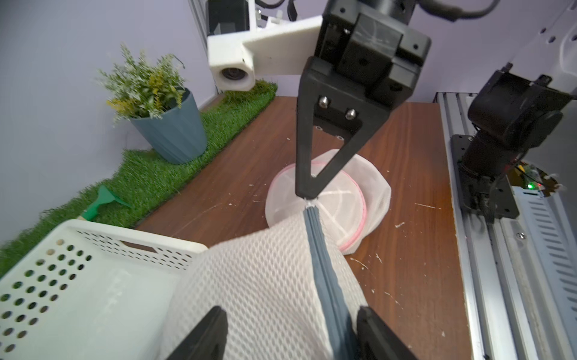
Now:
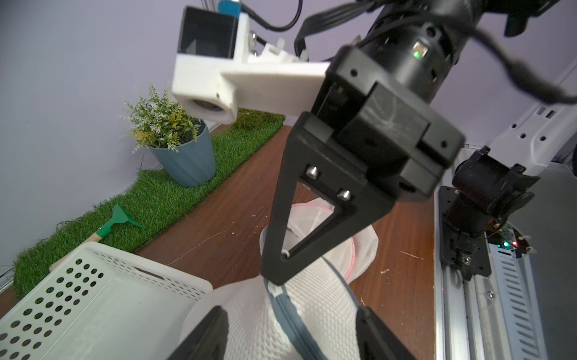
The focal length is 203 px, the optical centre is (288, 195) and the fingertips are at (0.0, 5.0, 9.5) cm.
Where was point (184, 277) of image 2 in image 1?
[177, 243]
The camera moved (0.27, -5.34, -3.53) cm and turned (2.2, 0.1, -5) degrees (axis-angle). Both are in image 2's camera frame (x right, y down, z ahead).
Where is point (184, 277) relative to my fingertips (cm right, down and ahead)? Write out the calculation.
In image 1: (177, 243)
Lens distortion: small, but non-square pixels can throw off triangulation
Estimated depth: about 28.1 cm
Right of the camera: about -14.5 cm
Down from the camera: about 10.6 cm
Offset = (right, down, depth) - fingertips = (-14.5, 10.6, 28.1) - (0.0, 5.0, 9.5) = (-14.5, 5.6, 18.6) cm
Between the fingers? no
